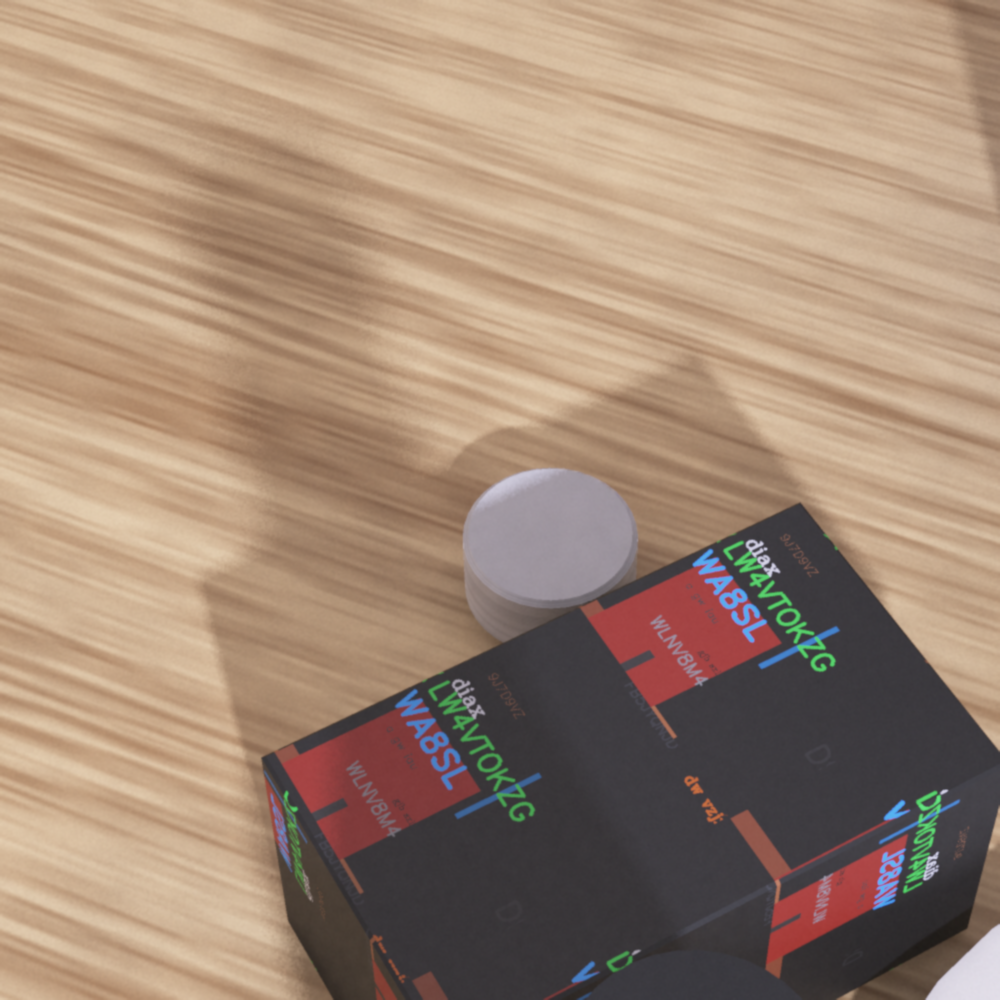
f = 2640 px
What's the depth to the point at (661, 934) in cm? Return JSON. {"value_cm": 48.3}
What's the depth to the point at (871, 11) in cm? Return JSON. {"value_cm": 73.0}
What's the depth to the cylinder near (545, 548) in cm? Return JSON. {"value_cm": 59.4}
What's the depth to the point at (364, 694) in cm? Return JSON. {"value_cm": 59.5}
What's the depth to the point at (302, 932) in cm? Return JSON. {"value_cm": 54.9}
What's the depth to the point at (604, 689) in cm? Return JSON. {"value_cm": 51.5}
